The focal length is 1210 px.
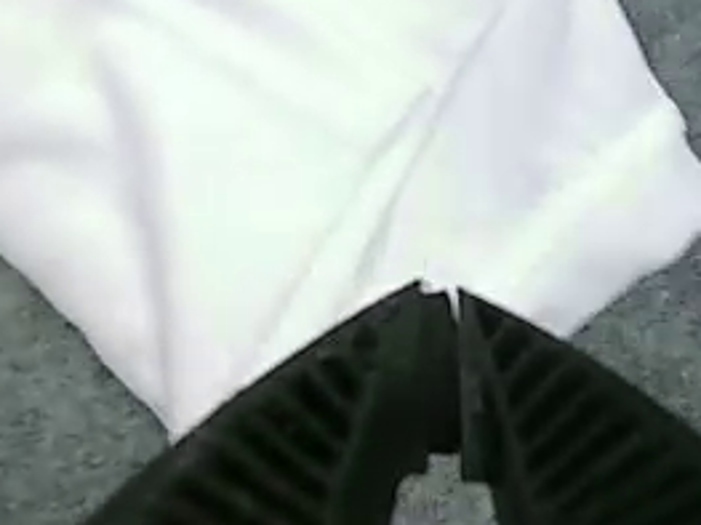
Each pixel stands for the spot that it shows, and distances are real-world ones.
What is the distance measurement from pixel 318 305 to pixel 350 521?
13.1cm

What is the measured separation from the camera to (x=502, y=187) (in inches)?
9.41

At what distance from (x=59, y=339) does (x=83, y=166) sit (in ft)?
0.141

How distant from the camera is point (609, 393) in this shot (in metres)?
0.112

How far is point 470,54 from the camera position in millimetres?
233

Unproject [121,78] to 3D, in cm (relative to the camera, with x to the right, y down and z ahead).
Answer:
(-4.2, -3.4, 23.2)

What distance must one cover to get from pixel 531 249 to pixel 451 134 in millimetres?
29

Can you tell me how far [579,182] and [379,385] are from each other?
0.444 feet

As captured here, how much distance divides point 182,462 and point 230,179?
132 millimetres

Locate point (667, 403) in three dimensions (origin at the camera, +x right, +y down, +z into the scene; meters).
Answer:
(0.075, 0.034, 0.283)

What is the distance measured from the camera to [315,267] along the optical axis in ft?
0.775

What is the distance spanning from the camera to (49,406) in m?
0.267

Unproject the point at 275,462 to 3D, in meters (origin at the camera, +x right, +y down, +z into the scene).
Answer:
(-0.006, 0.017, 0.108)

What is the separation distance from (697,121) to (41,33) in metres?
0.136

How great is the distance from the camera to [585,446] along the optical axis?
4.17 inches

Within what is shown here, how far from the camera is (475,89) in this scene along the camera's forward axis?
0.767ft

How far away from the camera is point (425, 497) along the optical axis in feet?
0.928

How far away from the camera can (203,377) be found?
242mm
